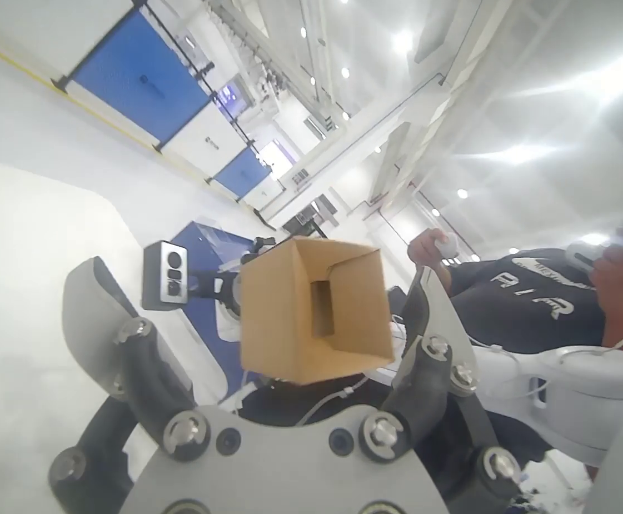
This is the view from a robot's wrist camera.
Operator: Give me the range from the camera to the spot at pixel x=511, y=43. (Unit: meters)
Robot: It's 4.011 m away.
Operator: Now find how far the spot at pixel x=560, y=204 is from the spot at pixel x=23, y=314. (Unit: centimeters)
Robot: Straight line: 676.5 cm.
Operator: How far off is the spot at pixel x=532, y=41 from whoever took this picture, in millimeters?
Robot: Somewhere near 3745 mm.
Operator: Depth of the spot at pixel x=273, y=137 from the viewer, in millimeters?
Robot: Looks like 6634 mm.
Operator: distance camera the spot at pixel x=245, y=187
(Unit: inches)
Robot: Maybe 213.0 in.
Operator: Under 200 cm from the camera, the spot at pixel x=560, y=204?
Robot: no
